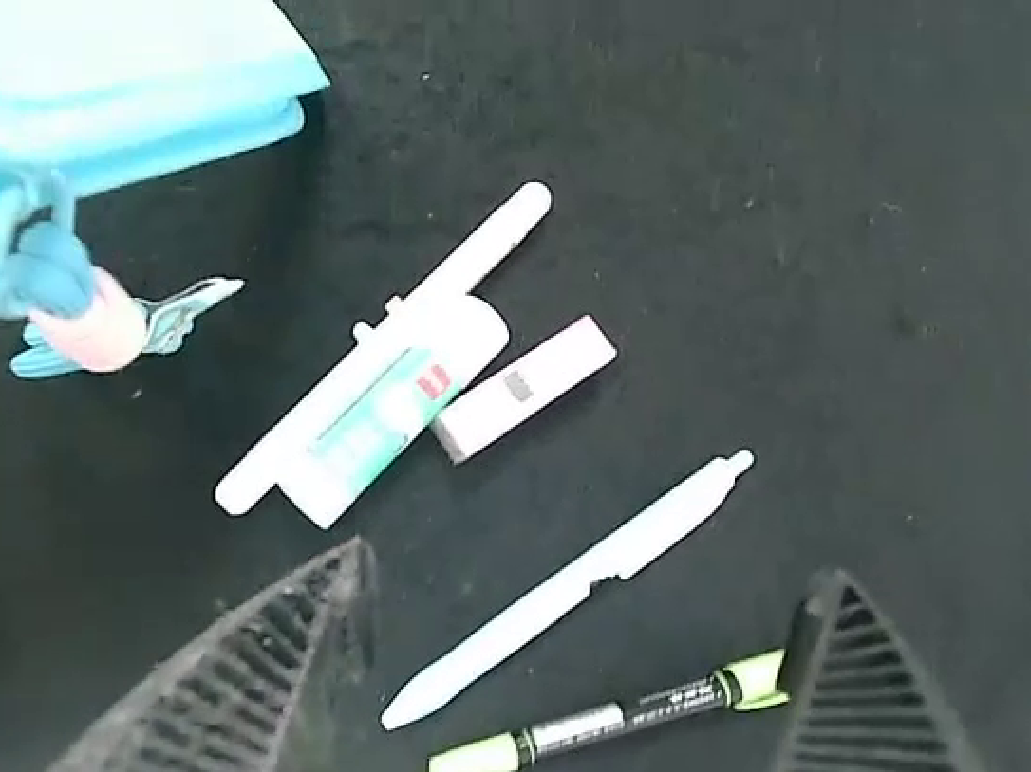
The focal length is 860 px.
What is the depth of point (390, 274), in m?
0.272
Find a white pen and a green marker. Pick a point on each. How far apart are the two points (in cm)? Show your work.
White pen: pixel (659, 526), depth: about 27.8 cm
Green marker: pixel (743, 683), depth: about 27.5 cm
Gap in the image plane: about 5.6 cm
Depth gap = 27.8 - 27.5 = 0.3 cm
Total distance = sqrt(gap in the image plane^2 + depth gap^2) = sqrt(5.6^2 + 0.3^2) = 5.6 cm
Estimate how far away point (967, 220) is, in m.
0.313
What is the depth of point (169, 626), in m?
0.245
